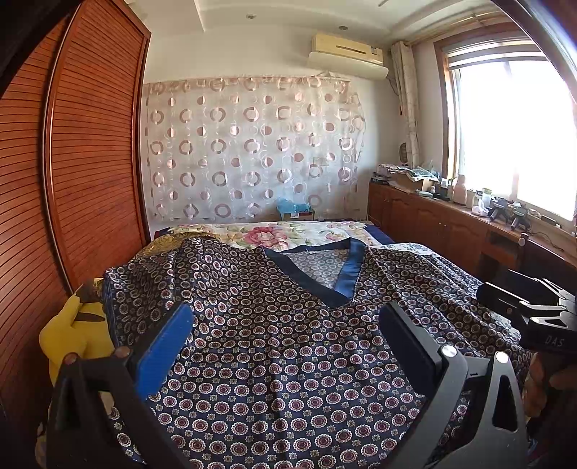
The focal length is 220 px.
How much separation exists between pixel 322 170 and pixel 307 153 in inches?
9.20

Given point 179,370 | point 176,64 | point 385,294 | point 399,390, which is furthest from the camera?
point 176,64

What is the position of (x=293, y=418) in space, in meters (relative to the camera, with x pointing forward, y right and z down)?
(0.161, 0.007, 0.171)

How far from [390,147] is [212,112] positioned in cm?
192.9

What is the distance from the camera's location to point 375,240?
1305 millimetres

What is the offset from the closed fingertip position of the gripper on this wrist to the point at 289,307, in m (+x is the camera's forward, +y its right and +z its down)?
(0.191, 0.005, 0.067)

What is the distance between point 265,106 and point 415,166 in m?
1.587

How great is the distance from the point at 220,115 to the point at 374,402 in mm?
2203

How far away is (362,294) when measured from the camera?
34.7 centimetres

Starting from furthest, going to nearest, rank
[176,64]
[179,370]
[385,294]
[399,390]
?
[176,64] > [385,294] > [179,370] > [399,390]

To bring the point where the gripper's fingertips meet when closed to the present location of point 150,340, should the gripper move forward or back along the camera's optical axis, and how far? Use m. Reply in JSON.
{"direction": "back", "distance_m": 0.061}

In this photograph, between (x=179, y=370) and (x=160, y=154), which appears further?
(x=160, y=154)

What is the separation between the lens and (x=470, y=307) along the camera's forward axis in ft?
0.846

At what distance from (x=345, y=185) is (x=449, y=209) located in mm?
1173

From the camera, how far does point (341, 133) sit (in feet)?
6.640

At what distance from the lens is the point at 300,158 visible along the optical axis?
207.4 cm

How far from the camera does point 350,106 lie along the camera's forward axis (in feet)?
6.313

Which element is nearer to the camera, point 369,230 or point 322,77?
point 369,230

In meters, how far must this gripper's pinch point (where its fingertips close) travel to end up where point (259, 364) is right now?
0.148

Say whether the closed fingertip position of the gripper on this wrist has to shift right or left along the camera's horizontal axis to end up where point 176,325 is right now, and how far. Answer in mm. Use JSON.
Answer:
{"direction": "left", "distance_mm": 50}

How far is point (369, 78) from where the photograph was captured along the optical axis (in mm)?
1799

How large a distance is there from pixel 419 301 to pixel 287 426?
28.0 centimetres

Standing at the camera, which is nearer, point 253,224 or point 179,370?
point 179,370

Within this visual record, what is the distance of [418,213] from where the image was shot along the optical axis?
1.574 m

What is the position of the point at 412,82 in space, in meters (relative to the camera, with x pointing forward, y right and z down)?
(1.549, 1.278, -1.589)

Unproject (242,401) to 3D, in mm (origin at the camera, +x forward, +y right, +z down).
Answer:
(177, -44, 163)

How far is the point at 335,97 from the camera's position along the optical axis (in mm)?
1872
